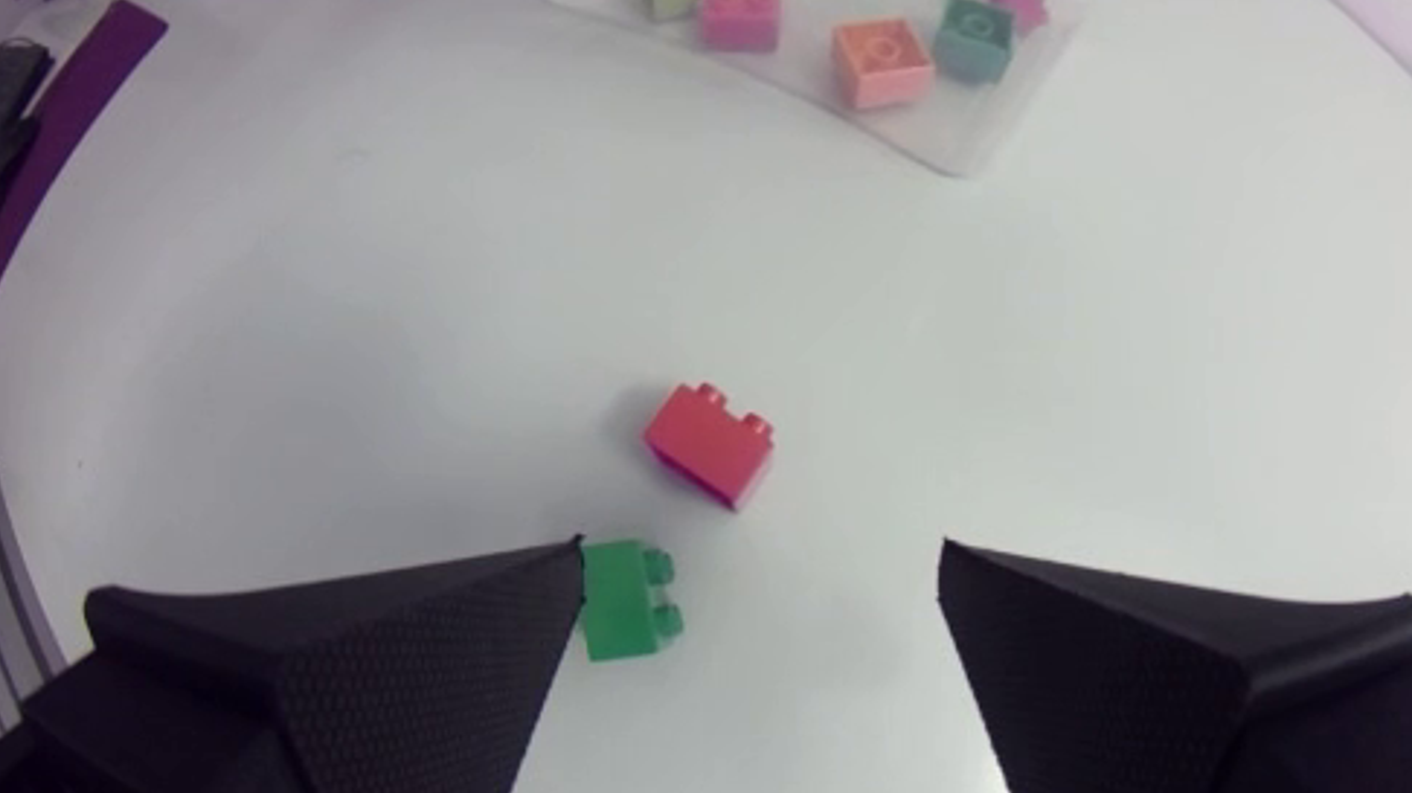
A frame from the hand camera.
Seen from the camera, of the container and the red brick near (707, 440) the further one is the container.
The estimated length of the red brick near (707, 440) is 3.3cm.
The distance from the camera to the green brick near (631, 602) comes out to 16.5cm.
The red brick near (707, 440) is roughly 2.2cm across.
